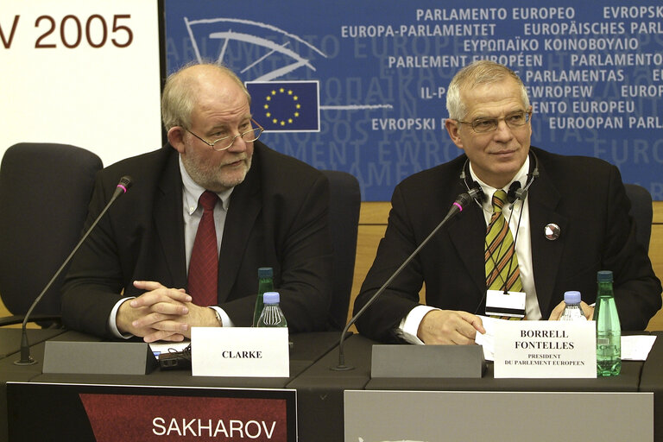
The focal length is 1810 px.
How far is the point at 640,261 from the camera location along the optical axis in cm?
534

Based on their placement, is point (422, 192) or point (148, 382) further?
point (422, 192)

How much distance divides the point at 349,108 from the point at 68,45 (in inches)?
54.6

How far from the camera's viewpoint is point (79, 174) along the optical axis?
654cm

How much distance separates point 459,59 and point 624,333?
124 inches

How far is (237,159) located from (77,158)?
111 centimetres

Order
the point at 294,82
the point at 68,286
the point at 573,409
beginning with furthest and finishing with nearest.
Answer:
1. the point at 294,82
2. the point at 68,286
3. the point at 573,409

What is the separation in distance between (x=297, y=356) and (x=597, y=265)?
126cm

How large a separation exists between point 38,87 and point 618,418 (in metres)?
5.27

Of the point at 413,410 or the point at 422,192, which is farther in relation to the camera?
the point at 422,192

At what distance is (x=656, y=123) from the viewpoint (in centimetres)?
763

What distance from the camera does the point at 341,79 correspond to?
792 cm

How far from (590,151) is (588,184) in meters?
2.17

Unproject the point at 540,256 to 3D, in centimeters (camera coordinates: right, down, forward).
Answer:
(63, 11, 539)

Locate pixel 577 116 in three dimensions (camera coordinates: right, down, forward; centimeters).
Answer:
(105, -45, 770)

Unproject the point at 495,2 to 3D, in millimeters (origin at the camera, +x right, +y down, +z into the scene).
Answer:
(698, -929, 7660)

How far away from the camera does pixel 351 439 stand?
12.5 feet

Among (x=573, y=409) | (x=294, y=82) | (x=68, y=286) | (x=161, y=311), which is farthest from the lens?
(x=294, y=82)

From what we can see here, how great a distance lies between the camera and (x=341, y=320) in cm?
613

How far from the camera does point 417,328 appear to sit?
486cm

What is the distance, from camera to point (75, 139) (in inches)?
331

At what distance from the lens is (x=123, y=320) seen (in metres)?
5.02
